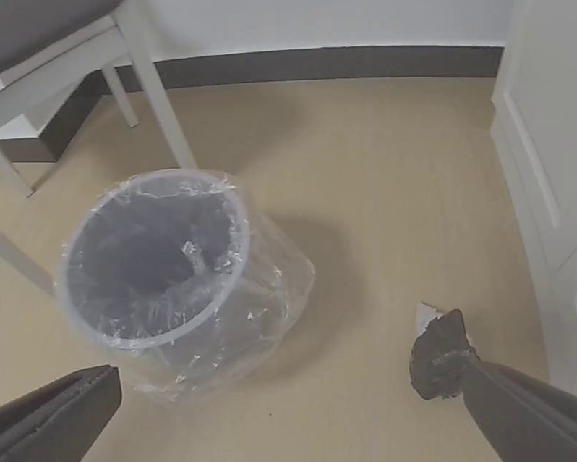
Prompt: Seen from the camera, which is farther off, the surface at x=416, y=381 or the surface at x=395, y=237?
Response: surface at x=395, y=237

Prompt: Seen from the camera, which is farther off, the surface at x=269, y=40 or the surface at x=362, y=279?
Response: surface at x=269, y=40

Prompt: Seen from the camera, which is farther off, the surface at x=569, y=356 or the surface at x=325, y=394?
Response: surface at x=325, y=394

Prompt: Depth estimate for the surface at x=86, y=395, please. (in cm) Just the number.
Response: 7.8

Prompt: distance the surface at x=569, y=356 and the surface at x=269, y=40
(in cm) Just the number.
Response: 87.1

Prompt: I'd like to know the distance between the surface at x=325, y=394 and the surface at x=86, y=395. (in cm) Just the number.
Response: 49.1

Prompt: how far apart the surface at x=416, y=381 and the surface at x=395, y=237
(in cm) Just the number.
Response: 30.0

